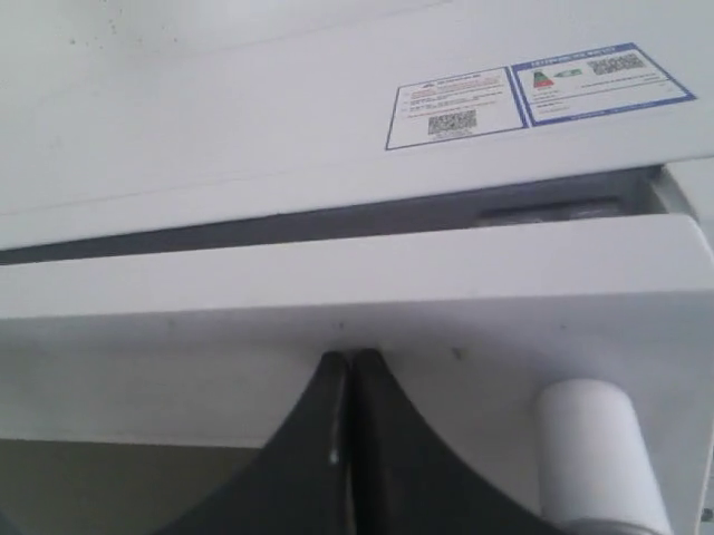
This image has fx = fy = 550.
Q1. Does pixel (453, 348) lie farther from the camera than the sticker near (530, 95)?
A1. no

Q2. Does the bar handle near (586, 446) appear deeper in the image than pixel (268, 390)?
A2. no

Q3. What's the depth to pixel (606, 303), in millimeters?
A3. 98mm

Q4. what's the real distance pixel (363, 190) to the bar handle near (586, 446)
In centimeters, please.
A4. 9.3cm

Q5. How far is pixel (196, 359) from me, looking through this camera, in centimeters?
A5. 13.1cm

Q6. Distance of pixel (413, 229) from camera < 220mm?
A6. yes

